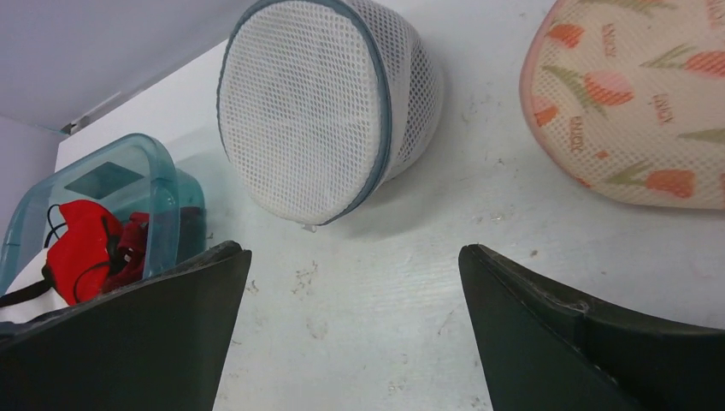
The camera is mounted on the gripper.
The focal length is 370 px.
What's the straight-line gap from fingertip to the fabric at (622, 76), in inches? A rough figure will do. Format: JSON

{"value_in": 8}

